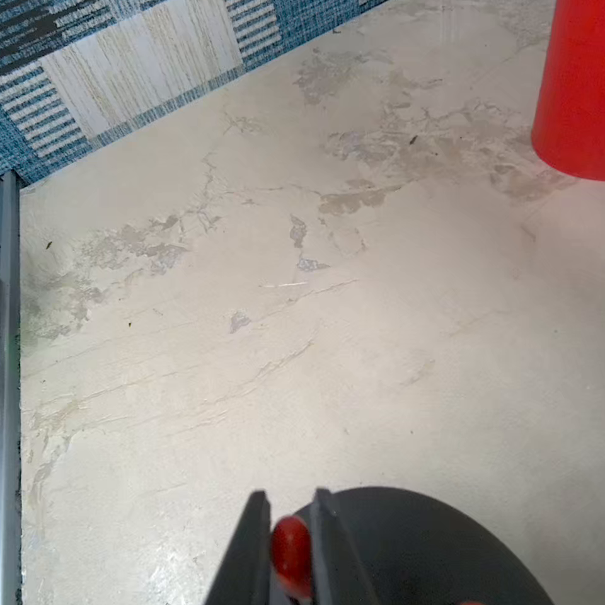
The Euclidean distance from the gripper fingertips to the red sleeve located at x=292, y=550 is 1.2 cm.
